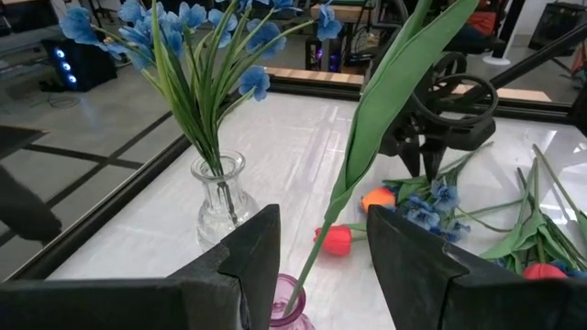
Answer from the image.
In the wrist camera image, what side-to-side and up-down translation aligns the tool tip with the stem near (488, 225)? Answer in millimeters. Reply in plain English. Roughly 242 mm right and 150 mm down.
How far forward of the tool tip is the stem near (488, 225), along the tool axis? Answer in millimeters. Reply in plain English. 244 mm forward.
